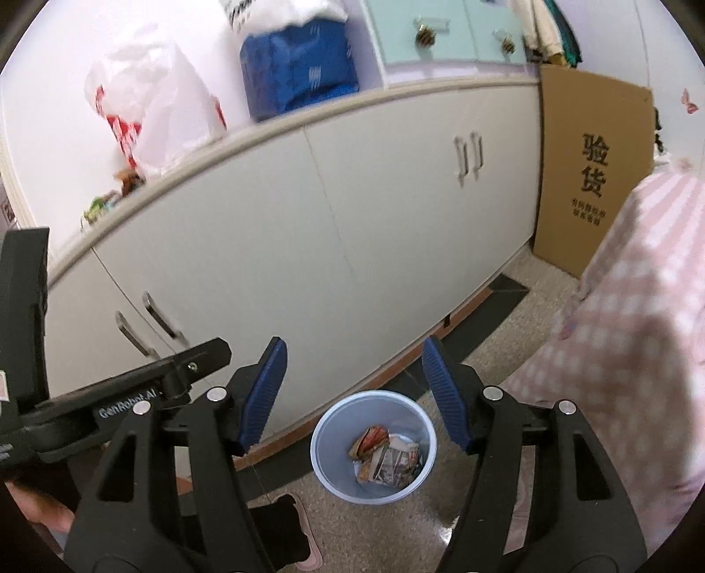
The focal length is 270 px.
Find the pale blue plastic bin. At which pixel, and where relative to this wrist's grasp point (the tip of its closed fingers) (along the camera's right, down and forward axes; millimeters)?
(326, 423), offset (-57, 281, 376)

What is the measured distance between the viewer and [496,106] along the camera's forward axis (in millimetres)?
561

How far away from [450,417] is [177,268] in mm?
411

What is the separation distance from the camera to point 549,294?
87.2cm

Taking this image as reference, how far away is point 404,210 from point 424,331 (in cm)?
43.9

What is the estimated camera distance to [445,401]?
3.32 inches

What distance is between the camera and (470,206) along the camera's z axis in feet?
2.216

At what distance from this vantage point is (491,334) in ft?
2.734

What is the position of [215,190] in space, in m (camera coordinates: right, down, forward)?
(-0.196, -0.116, 0.338)

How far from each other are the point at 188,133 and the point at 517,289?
1148mm

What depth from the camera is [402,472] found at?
1.775ft

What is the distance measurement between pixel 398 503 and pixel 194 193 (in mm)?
807

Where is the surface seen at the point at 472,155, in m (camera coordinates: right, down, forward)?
(0.296, -0.291, 0.590)

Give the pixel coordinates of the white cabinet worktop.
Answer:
(282,117)

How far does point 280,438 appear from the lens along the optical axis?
703 millimetres

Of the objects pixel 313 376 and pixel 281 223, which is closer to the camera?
pixel 281 223

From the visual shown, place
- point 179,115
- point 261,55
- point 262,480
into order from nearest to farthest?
1. point 179,115
2. point 261,55
3. point 262,480

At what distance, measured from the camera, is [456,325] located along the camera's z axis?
90.7 cm
